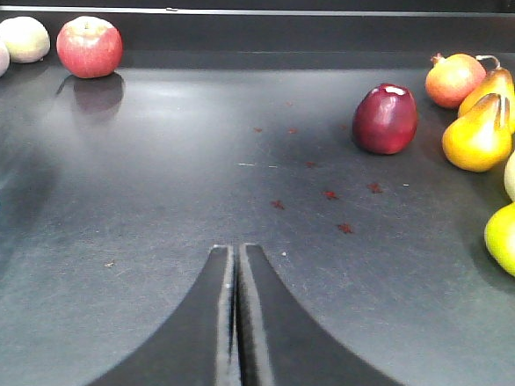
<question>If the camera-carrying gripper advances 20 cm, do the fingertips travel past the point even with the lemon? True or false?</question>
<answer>False</answer>
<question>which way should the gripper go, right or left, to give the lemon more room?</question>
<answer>Left</answer>
